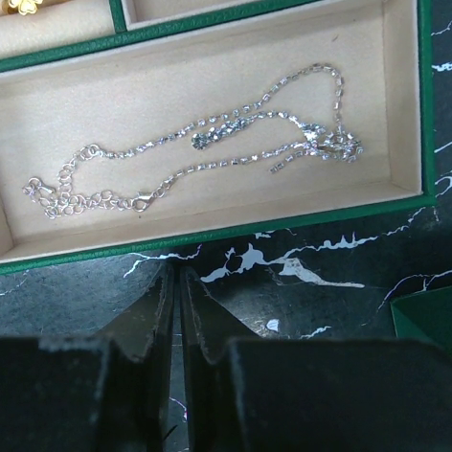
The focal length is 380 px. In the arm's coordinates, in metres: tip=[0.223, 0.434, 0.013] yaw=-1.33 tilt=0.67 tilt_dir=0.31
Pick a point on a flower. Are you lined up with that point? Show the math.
Flower: pixel (26, 7)
Where the gripper would land if it went straight down: (175, 275)
Error right in the picture ~ -0.042 m
Error up in the picture ~ 0.090 m
Picture right, in the arm's axes = (cos(yaw), sin(yaw)) = (cos(-1.33), sin(-1.33)) = (0.238, -0.971)
Picture up, in the arm's axes = (-sin(yaw), cos(yaw)) = (0.971, 0.238)
Move = error right * picture right + error up * picture up = -0.042 * (0.238, -0.971) + 0.090 * (0.971, 0.238) = (0.077, 0.062) m
Goal = tip + move = (0.223, 0.434) + (0.077, 0.062) = (0.300, 0.496) m
Distance to move = sqrt(0.077**2 + 0.062**2) = 0.099 m
Lined up (within 0.02 m)? 0.099 >= 0.02, so no
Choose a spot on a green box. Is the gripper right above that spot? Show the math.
Green box: pixel (232, 16)
Where the gripper would land if it went straight down: (175, 275)
Error right in the picture ~ 0.018 m
Error up in the picture ~ 0.086 m
Picture right, in the arm's axes = (cos(yaw), sin(yaw)) = (cos(-1.33), sin(-1.33)) = (0.238, -0.971)
Picture up, in the arm's axes = (-sin(yaw), cos(yaw)) = (0.971, 0.238)
Move = error right * picture right + error up * picture up = 0.018 * (0.238, -0.971) + 0.086 * (0.971, 0.238) = (0.088, 0.003) m
Goal = tip + move = (0.223, 0.434) + (0.088, 0.003) = (0.311, 0.437) m
Distance to move = sqrt(0.088**2 + 0.003**2) = 0.088 m
Lined up (within 0.02 m)? 0.088 >= 0.02, so no
